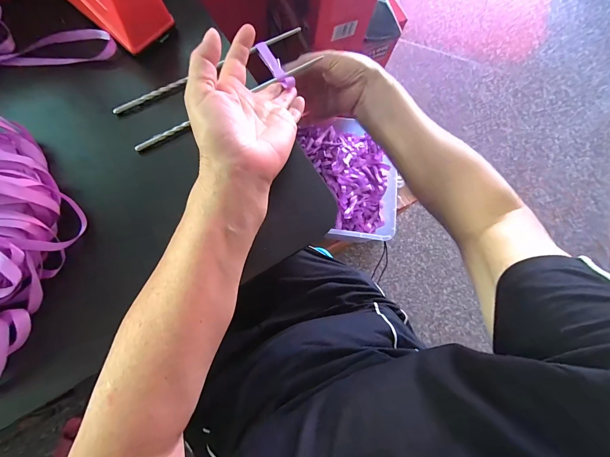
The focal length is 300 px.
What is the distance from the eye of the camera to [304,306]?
46.8cm

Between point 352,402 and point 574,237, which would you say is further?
point 574,237

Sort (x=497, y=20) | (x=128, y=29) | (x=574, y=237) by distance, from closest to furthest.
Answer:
(x=128, y=29), (x=574, y=237), (x=497, y=20)

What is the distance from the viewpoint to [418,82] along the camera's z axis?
4.355 ft

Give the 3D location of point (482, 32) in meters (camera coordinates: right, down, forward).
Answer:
(0.831, -0.926, 1.464)

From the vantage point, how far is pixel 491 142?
1.276 meters

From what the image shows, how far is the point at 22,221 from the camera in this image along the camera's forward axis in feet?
0.766

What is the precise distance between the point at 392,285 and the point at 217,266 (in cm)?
94.2

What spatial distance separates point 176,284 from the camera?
0.209 m

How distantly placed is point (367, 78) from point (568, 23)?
1900 mm

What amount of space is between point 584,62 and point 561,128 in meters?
0.438

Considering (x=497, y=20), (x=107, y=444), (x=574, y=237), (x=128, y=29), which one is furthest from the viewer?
(x=497, y=20)

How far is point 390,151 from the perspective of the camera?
37.9 cm

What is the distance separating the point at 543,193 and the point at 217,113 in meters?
1.447

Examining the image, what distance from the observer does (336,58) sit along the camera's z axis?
35.9cm

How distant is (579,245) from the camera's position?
1.206 m

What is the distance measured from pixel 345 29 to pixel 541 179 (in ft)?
3.812

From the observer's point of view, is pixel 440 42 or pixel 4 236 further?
pixel 440 42

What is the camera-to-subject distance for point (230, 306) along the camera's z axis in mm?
244

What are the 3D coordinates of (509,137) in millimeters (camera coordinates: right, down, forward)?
(843, -378, 1298)

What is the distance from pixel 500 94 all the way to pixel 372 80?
131.4cm

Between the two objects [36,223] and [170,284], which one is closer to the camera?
[170,284]

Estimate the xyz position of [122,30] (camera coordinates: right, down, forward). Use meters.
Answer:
(-0.185, -0.200, 0.289)
